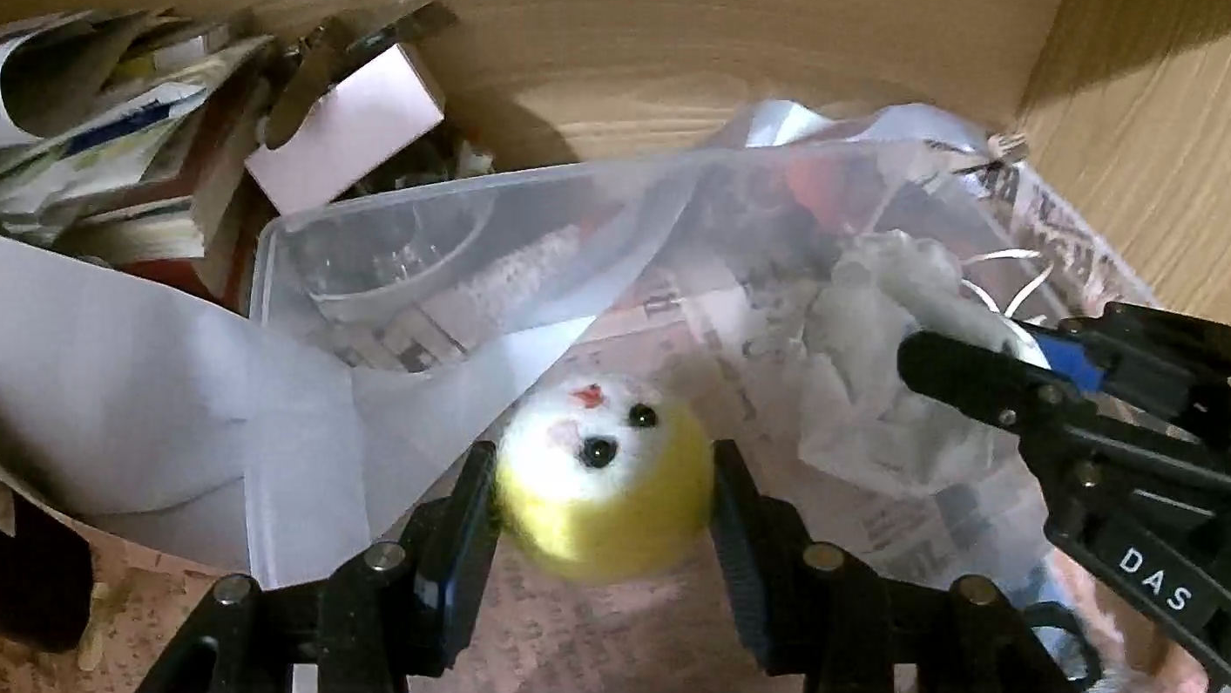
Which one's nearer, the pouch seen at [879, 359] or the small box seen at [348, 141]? the pouch
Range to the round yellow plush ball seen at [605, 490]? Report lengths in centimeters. 9.0cm
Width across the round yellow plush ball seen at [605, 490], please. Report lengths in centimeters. 4.2cm
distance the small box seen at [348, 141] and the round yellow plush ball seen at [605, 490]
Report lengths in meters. 0.147m
